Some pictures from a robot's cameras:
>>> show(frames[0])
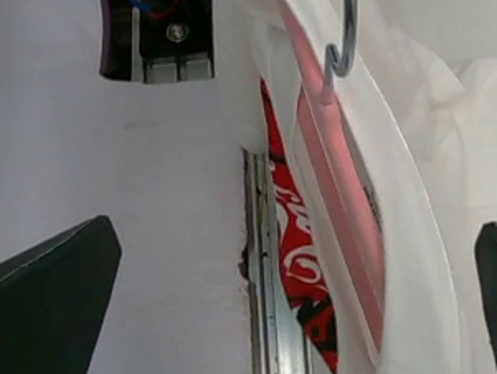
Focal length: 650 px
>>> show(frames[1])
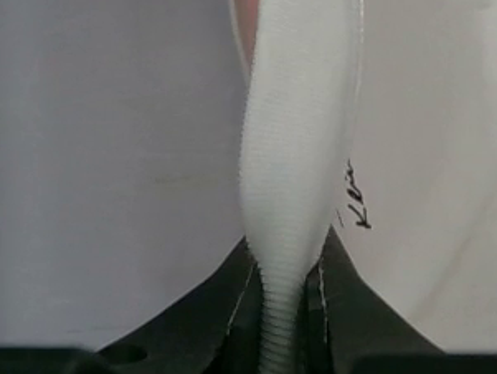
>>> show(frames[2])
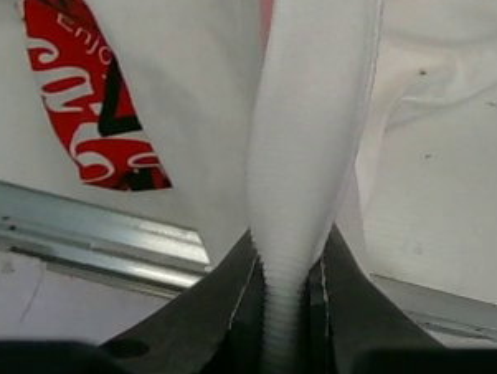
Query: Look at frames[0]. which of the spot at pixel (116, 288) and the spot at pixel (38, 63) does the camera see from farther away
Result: The spot at pixel (38, 63)
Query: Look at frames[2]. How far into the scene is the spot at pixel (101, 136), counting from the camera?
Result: About 0.326 m
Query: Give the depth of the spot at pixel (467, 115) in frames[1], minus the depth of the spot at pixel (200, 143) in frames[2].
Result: 0.172 m
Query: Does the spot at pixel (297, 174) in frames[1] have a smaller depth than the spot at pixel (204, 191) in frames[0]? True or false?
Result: True
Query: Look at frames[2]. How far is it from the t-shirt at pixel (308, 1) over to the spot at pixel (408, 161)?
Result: About 0.315 m
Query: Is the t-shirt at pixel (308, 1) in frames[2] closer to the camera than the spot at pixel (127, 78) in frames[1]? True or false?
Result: True
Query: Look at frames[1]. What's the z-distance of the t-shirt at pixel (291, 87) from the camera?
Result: About 0.121 m
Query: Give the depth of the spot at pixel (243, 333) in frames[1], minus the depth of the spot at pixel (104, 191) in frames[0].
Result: -0.453 m
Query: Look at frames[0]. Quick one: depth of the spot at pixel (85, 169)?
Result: About 0.557 m
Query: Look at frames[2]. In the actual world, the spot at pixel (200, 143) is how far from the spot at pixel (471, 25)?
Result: About 0.258 m
